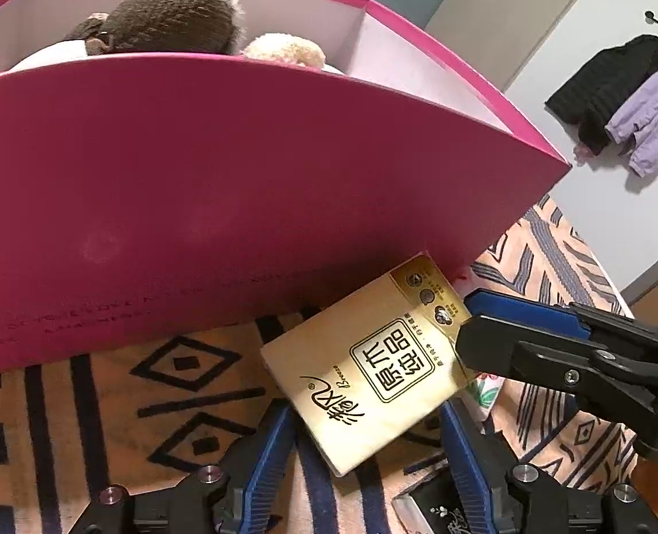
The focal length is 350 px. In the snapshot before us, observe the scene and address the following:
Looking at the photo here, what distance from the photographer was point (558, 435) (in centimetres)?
16.6

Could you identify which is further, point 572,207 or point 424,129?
point 572,207

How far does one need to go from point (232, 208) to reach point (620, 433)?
0.309 m

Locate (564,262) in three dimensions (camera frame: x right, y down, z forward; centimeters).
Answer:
(25.0, -1.3, 31.8)

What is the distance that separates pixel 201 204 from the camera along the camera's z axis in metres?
0.082

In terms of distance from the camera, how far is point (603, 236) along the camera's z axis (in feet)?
3.789

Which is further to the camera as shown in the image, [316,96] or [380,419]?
[380,419]

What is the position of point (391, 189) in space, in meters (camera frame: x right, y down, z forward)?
(0.019, -0.025, 0.108)

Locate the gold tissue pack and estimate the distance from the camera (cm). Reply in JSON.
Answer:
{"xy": [367, 366], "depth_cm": 11.1}

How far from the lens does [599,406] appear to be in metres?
0.075

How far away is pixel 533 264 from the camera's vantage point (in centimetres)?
27.8

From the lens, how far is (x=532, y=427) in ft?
0.538

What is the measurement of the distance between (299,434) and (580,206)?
5.273 feet

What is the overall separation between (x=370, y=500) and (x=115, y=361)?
4.36 inches

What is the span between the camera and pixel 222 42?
122 mm

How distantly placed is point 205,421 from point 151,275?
0.181 feet

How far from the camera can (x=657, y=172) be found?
908 mm

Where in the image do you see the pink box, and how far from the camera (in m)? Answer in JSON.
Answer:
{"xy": [184, 200], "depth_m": 0.079}

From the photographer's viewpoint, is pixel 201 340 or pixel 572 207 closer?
pixel 201 340
